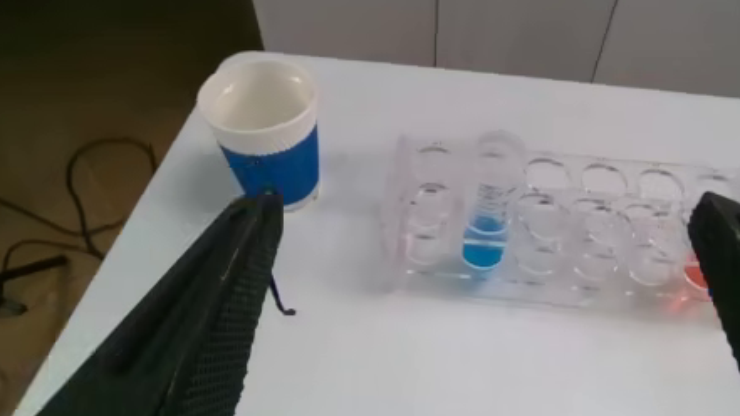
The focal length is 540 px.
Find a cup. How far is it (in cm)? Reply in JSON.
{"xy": [260, 93], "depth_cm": 37.0}
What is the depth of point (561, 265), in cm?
34.5
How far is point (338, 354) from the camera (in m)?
0.344
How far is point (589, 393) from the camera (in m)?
0.334
